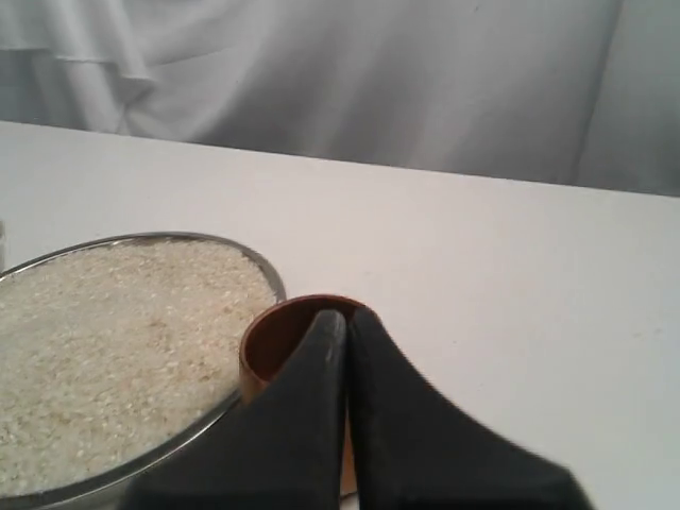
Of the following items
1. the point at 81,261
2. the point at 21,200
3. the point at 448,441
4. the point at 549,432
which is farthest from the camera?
the point at 21,200

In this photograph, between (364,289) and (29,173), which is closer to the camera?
(364,289)

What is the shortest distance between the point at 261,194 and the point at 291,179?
0.048 metres

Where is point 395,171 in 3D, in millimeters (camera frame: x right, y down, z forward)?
(65, -71, 593)

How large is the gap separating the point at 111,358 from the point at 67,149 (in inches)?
19.87

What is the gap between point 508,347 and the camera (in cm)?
34.0

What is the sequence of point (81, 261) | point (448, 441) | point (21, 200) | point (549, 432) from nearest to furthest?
point (448, 441) → point (549, 432) → point (81, 261) → point (21, 200)

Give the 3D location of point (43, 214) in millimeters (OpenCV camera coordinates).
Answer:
(-298, -20, 533)

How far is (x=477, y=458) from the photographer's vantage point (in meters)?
0.063

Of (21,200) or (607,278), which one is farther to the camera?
(21,200)

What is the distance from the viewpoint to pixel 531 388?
0.310 m

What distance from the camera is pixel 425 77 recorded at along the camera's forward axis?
753 mm

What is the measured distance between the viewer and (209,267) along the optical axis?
1.225ft

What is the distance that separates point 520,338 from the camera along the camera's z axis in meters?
0.347

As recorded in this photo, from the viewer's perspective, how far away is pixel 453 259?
432 millimetres

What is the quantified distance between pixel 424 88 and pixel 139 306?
0.557 m

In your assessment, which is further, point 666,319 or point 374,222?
point 374,222

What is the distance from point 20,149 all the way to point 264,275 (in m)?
0.526

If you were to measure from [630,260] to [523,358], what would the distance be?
15.7 cm

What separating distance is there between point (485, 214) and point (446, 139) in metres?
0.309

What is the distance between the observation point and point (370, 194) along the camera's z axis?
0.544 m

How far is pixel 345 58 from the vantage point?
78.4 cm

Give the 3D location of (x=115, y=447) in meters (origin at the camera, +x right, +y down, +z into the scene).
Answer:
(-0.104, 0.100, 0.246)
